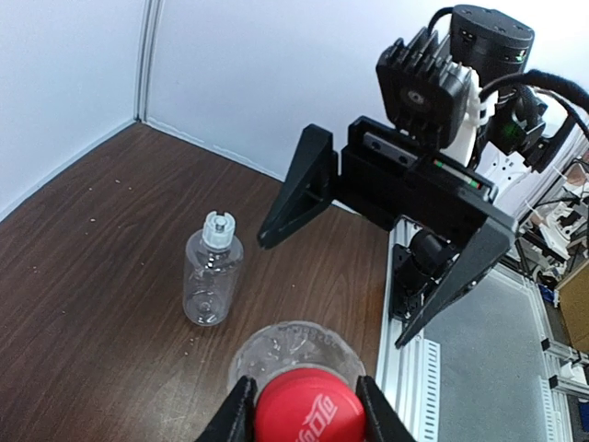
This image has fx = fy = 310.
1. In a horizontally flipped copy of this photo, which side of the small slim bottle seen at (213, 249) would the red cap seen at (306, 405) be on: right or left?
Left.
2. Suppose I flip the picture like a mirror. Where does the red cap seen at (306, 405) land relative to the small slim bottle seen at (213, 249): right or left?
Left.
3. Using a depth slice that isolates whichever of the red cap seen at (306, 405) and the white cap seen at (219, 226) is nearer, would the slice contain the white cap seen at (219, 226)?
No.
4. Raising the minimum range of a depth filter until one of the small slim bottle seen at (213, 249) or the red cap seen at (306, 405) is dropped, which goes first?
The red cap.
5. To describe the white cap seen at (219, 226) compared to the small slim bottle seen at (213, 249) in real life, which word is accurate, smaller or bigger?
Smaller.
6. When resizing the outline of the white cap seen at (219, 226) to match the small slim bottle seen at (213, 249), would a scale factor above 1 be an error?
No.
